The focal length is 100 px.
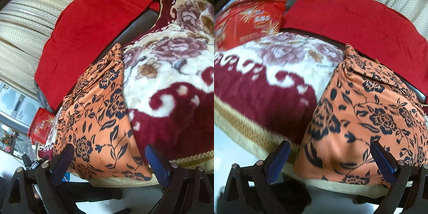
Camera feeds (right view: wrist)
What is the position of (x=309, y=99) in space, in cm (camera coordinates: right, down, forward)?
(-1.8, -1.1, 15.8)

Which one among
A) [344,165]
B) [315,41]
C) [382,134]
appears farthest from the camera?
[315,41]

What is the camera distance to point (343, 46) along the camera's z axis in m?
0.448

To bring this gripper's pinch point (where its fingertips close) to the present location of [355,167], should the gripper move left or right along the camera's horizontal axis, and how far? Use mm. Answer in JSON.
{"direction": "right", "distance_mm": 39}

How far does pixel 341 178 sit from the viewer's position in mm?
130

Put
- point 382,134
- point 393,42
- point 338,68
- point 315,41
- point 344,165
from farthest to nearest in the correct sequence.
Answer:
1. point 393,42
2. point 315,41
3. point 338,68
4. point 382,134
5. point 344,165

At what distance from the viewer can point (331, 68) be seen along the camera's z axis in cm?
24.0

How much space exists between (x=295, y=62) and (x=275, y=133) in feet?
0.490

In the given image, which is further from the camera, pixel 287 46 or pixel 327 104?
pixel 287 46

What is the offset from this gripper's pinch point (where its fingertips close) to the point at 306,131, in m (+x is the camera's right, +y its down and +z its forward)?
(-0.031, -0.009, 0.006)

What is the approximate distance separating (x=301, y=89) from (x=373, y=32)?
556 mm

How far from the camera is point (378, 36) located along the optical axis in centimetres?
39.7

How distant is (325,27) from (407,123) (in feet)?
1.808

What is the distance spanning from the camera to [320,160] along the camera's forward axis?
0.404ft

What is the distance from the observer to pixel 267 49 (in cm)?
20.4

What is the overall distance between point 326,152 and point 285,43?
31.0 centimetres

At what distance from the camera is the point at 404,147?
0.465ft

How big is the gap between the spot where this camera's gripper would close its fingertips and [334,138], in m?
0.009

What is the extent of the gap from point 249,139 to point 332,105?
0.167 metres

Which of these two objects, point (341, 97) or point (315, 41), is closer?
point (341, 97)

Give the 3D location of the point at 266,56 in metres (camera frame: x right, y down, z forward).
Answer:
(-0.125, -0.115, 0.185)

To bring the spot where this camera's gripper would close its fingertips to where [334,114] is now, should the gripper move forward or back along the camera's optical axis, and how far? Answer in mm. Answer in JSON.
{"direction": "forward", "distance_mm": 28}

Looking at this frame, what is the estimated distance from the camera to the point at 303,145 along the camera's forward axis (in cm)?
12.6

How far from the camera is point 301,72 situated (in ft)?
0.598

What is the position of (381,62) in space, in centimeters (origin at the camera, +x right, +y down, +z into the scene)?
(32.4, -24.8, 44.1)

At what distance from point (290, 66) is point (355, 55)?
246 mm

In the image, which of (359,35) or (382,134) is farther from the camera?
(359,35)
